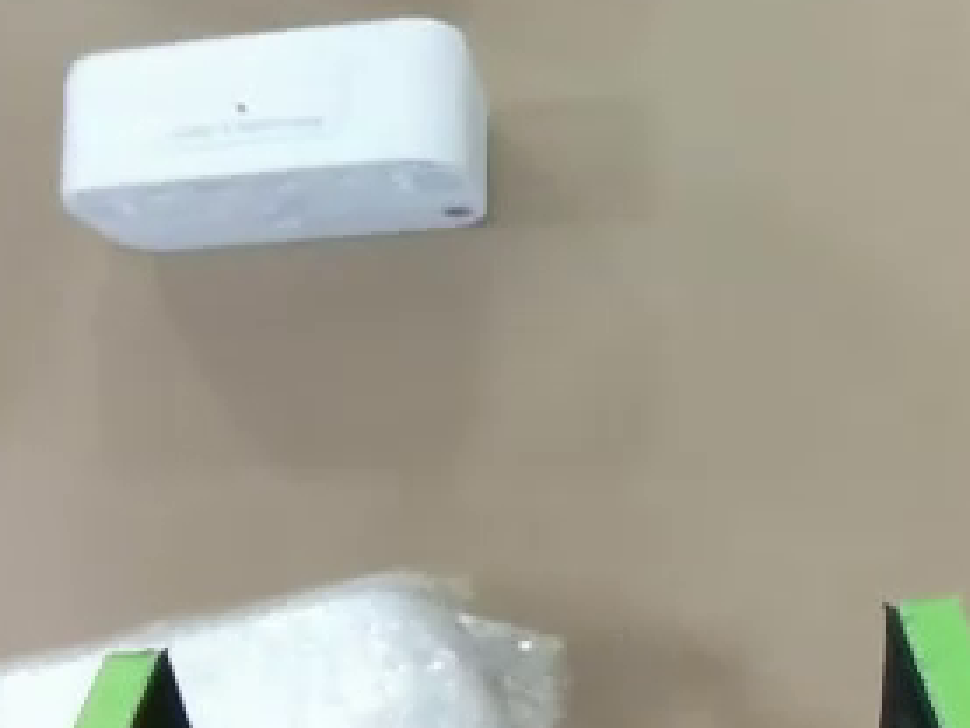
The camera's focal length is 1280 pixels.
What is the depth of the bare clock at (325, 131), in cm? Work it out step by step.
True span ≈ 13.7 cm
Edges: (61, 154), (486, 118)
Span in the image = √((486 - 61)² + (154 - 118)²) = 427 px
Distance = focal length · true span / span in the image = 1280 · 13.7 / 427 = 41.1 cm
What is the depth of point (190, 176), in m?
0.380
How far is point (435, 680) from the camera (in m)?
0.320
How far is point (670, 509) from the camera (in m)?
0.404
